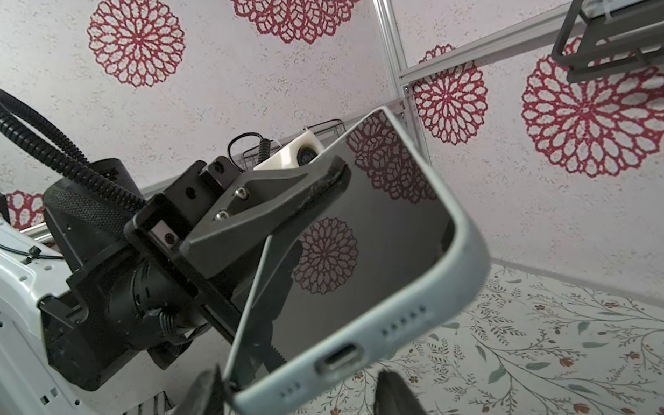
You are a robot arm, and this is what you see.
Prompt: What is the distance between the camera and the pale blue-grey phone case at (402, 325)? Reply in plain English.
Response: The pale blue-grey phone case at (402, 325) sits about 7.3 centimetres away.

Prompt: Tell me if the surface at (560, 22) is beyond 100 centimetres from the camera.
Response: no

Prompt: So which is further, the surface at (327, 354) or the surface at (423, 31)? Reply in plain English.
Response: The surface at (423, 31) is further.

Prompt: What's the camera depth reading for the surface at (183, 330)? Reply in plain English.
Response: Somewhere near 21.8 centimetres.

